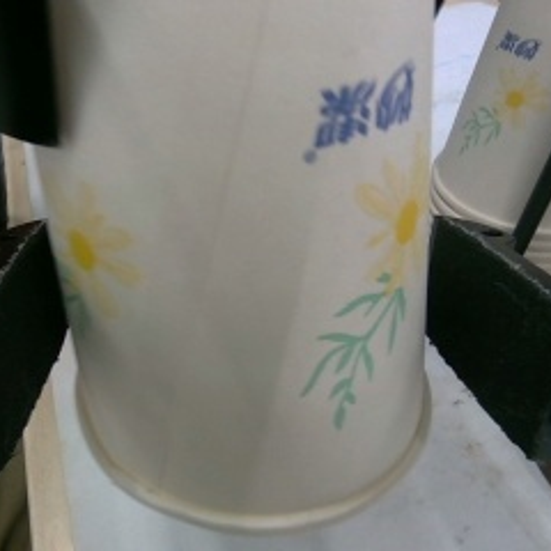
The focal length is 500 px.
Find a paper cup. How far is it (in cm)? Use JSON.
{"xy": [235, 175], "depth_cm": 6.6}
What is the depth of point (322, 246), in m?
0.070
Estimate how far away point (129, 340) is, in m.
0.082
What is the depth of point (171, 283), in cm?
7.4
